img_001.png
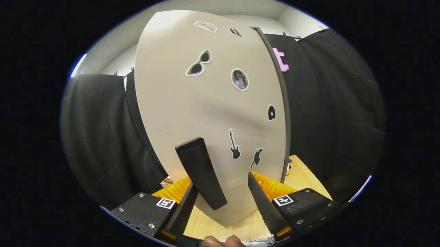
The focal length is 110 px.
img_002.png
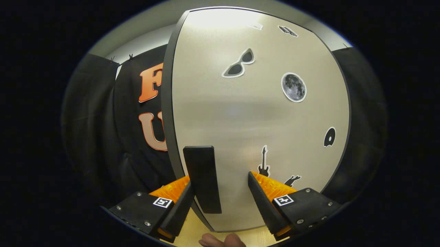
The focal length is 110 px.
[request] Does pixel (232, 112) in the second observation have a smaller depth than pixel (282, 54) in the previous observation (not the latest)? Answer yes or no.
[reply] Yes.
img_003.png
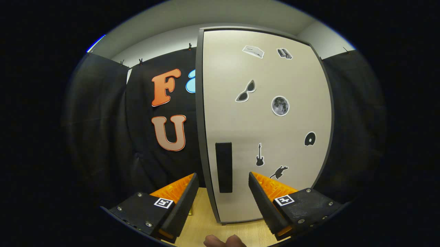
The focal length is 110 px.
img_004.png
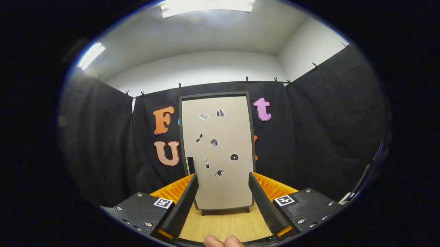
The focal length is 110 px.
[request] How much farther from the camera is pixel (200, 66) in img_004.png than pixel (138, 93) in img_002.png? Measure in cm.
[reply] 98.6 cm.
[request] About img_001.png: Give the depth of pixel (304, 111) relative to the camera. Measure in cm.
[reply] 67.2 cm.
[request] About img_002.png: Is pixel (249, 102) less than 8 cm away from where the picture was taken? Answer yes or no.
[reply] No.
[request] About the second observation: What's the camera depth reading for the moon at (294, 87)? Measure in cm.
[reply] 12.6 cm.
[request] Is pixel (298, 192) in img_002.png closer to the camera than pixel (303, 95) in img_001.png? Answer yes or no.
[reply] Yes.
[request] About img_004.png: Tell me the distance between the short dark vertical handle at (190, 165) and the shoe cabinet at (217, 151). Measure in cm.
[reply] 15.4 cm.
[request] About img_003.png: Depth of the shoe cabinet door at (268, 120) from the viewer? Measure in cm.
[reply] 21.1 cm.
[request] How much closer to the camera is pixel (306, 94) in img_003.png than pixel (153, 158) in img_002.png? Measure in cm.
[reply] 44.8 cm.
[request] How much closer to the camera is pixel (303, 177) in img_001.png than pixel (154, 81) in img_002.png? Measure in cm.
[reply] 12.1 cm.
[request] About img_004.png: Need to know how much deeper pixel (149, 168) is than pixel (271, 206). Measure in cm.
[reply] 87.6 cm.
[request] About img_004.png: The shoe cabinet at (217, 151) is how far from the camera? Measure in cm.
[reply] 52.1 cm.
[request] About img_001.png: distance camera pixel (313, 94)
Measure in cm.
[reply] 61.3 cm.
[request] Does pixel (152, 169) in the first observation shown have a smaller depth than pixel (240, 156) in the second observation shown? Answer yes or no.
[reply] No.
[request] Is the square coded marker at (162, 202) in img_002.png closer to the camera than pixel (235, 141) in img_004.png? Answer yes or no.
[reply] Yes.
